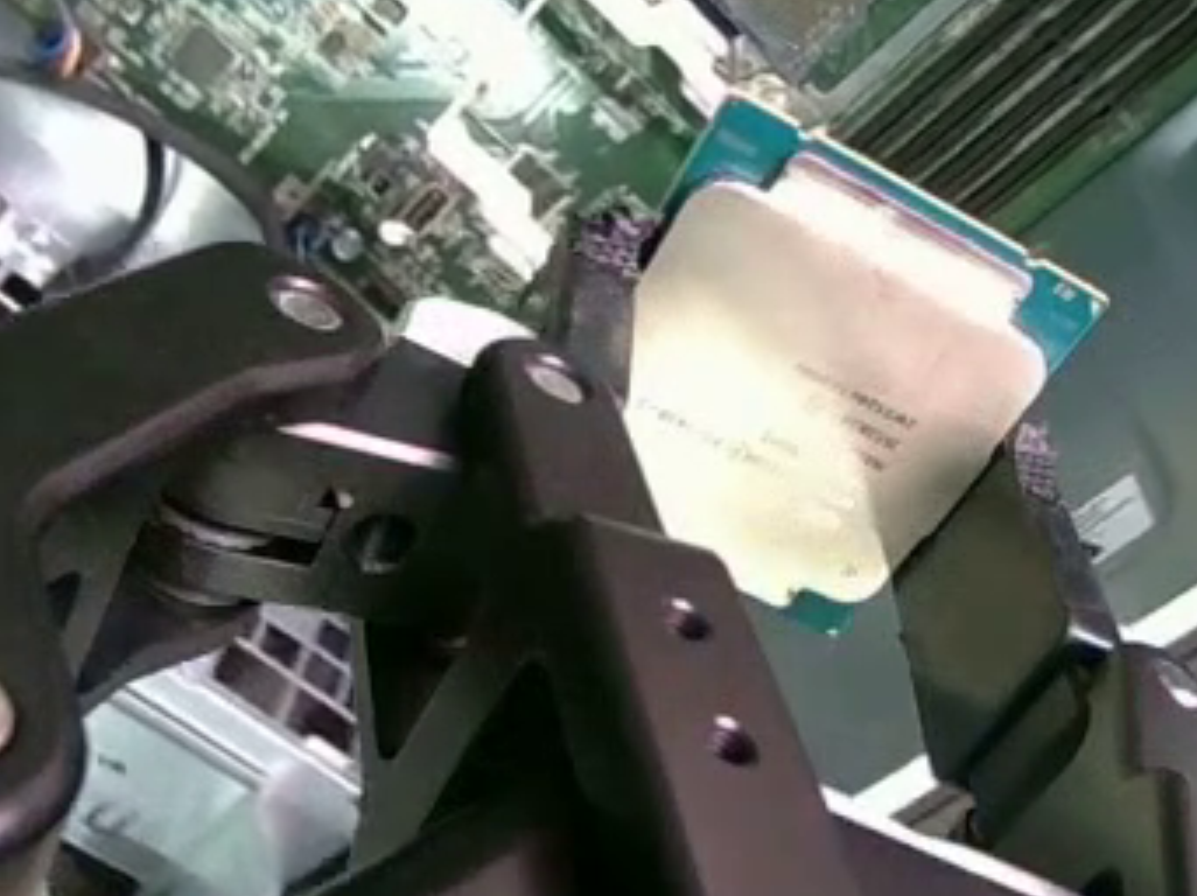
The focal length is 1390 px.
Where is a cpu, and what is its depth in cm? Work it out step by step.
Location: (848, 369)
Opposite edges: (639, 280), (977, 472)
Size in the image = sqrt((977 - 639)**2 + (472 - 280)**2) = 389 px
Actual size ~ 4.3 cm
Depth = focal length * actual size / size in the image = 1390 * 4.3 / 389 = 15.4 cm
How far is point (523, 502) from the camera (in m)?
0.10
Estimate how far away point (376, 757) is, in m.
0.11
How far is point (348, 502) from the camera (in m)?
0.10
